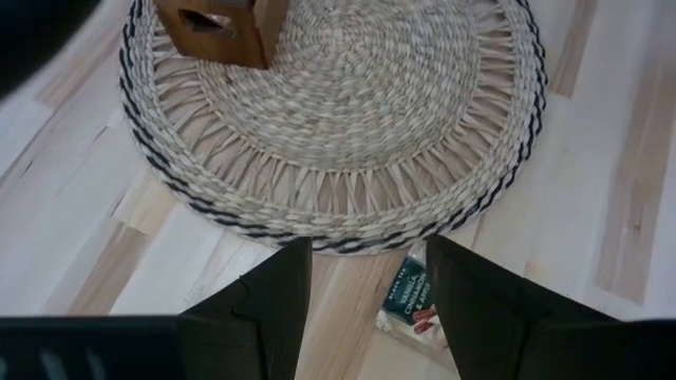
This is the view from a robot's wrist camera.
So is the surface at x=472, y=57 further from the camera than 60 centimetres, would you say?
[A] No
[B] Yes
[A]

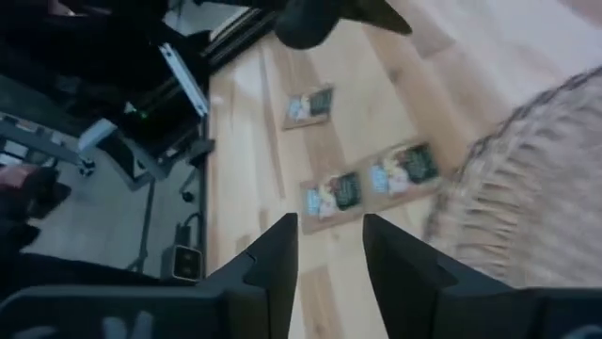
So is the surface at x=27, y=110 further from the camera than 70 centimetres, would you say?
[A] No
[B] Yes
[B]

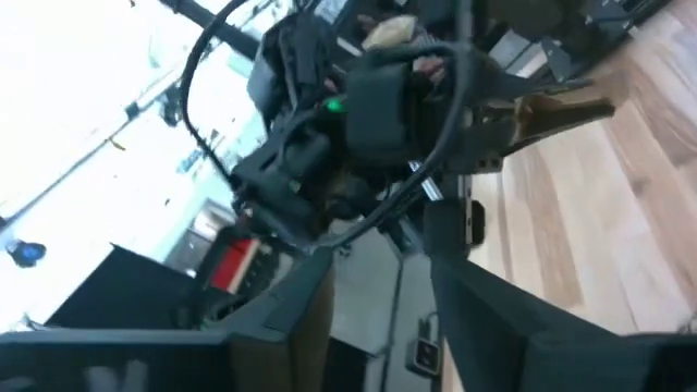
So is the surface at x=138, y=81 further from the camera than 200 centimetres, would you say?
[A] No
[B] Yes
[B]

